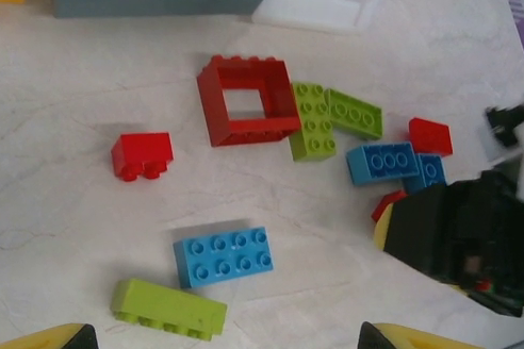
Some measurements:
The gripper is, relative to the small red lego at (141,155) in this image, on the right.
Since the small red lego at (141,155) won't move, the blue lego at (224,255) must go to the left in the image to meet it.
The way the small red lego at (141,155) must go, vertically in the frame, to land at the blue lego at (224,255) is down.
